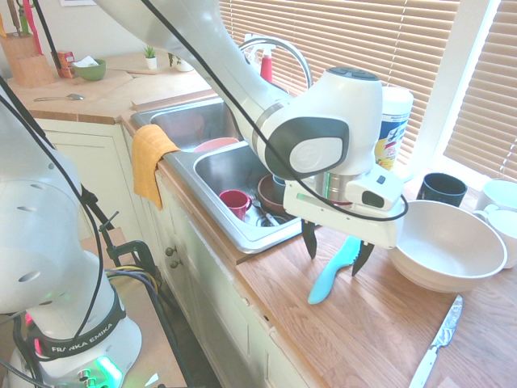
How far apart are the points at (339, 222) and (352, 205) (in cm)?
4.3
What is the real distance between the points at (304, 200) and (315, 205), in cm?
2.2
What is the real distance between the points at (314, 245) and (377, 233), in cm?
14.3
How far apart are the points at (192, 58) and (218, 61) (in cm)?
3.6
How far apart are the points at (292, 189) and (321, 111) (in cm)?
18.6
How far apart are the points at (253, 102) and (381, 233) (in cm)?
26.9
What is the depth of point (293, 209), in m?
0.56
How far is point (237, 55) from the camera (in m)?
0.41
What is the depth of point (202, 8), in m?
0.28
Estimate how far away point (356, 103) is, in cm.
38.4
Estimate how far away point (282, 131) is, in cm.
37.0
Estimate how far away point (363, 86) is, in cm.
37.9
